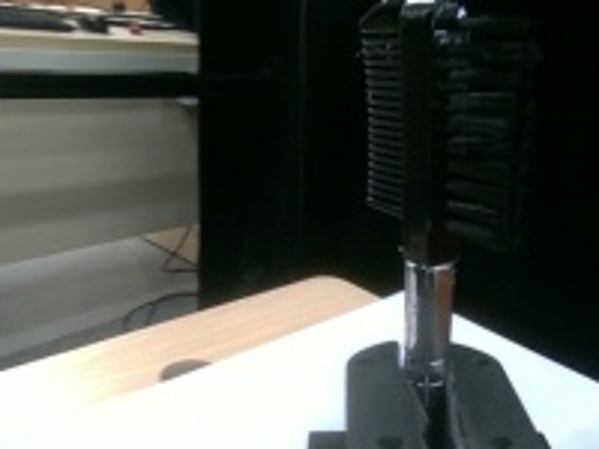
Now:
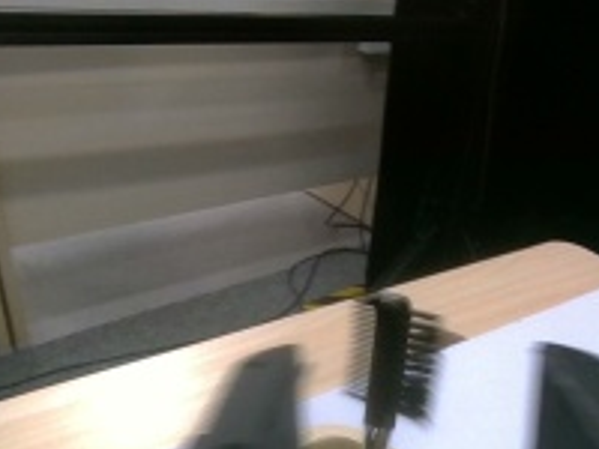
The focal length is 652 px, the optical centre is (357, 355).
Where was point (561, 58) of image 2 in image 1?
[356, 112]
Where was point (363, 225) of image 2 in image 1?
[197, 270]
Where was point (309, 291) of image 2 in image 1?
hidden
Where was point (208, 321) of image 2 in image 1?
hidden
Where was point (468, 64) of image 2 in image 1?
[275, 117]
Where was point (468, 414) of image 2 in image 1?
[193, 429]
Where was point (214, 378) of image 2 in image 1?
out of view
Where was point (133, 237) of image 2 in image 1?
out of view
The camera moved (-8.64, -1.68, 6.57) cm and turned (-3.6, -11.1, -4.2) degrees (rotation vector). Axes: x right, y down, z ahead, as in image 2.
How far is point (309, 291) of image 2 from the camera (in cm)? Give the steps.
Same point in image 1: hidden, so can't triangulate
Depth ≈ 182.0 cm
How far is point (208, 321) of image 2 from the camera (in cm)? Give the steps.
Same point in image 1: hidden, so can't triangulate
Depth ≈ 163.2 cm
